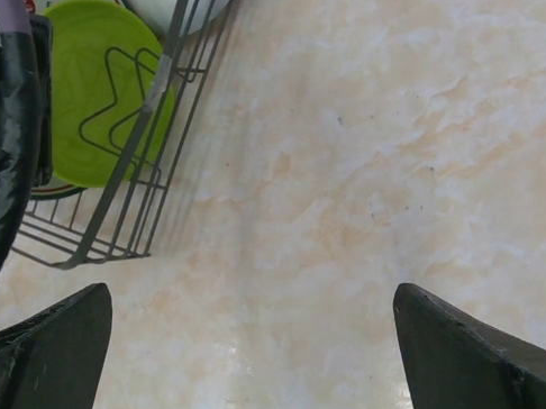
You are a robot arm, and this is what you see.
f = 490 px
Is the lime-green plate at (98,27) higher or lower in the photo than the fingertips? higher
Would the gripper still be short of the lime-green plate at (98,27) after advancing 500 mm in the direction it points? nope
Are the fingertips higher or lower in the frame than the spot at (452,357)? higher
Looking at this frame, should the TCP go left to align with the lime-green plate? yep
